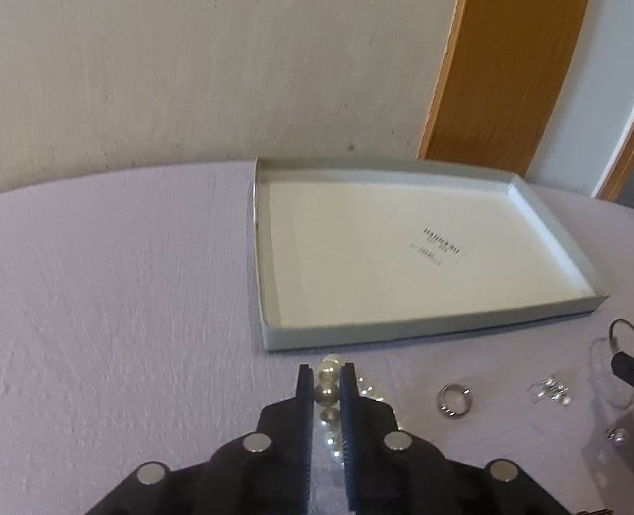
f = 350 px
Prompt: Guess how far the spot at pixel (100,338) is from the lens.
(A) 0.045 meters
(B) 0.191 meters
(C) 0.073 meters
(D) 0.118 meters
Response: (B) 0.191 meters

Prompt: Guess how far the spot at pixel (506,386) is from the lens.
(A) 0.191 meters
(B) 0.133 meters
Response: (A) 0.191 meters

Prompt: Guess how far the spot at pixel (286,49) is from the lens.
(A) 0.463 meters
(B) 0.294 meters
Response: (B) 0.294 meters

Prompt: Guess how far the spot at pixel (197,399) is from the lens.
(A) 0.316 meters
(B) 0.172 meters
Response: (B) 0.172 meters

Prompt: Guess how far the spot at pixel (331,311) is from the lens.
(A) 0.077 meters
(B) 0.156 meters
(C) 0.110 meters
(D) 0.223 meters
Response: (D) 0.223 meters

Prompt: Guess how far the spot at pixel (498,284) is from the lens.
(A) 0.026 meters
(B) 0.119 meters
(C) 0.055 meters
(D) 0.257 meters
Response: (D) 0.257 meters

